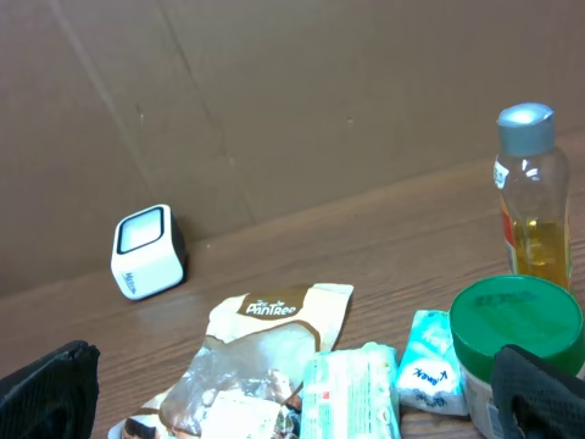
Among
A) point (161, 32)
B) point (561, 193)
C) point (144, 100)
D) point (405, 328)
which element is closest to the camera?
point (561, 193)

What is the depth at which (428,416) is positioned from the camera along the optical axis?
26.2 cm

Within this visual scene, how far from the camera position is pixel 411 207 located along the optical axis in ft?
1.72

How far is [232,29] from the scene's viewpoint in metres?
0.54

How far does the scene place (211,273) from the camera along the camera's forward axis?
56.0 cm

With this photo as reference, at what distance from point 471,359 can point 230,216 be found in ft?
1.66

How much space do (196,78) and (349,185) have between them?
0.28 meters

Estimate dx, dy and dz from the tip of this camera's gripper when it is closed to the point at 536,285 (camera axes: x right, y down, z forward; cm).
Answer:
(13.6, 0.3, 12.4)

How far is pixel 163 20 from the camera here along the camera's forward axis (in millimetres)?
540

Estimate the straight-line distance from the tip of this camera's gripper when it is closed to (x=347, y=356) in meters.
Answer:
0.21

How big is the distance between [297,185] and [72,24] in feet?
1.28

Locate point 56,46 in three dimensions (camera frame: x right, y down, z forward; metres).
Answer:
(-0.337, -0.247, 0.569)

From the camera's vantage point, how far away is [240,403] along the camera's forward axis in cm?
28.8

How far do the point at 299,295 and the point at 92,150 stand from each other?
1.443ft

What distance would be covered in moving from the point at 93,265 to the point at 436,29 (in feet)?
2.26

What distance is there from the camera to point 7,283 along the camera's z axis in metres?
0.78

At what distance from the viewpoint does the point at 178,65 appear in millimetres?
565

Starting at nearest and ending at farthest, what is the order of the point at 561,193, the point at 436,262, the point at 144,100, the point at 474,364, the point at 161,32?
the point at 474,364, the point at 561,193, the point at 436,262, the point at 161,32, the point at 144,100

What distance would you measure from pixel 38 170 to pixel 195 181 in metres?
0.27

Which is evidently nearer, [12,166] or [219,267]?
[219,267]

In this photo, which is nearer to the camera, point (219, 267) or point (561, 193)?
point (561, 193)

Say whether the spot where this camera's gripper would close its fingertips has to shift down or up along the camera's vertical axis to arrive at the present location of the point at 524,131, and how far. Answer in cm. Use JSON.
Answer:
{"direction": "up", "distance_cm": 8.8}

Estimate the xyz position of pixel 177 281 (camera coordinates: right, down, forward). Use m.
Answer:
(-0.159, 0.086, 0.555)

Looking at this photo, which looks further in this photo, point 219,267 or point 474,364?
point 219,267

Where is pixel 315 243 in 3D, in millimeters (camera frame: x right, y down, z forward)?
(31, 32, 533)

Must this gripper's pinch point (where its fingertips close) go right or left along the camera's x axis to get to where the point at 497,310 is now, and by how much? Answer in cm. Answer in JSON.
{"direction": "right", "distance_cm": 11.1}

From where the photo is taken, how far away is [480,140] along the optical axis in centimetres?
57.1
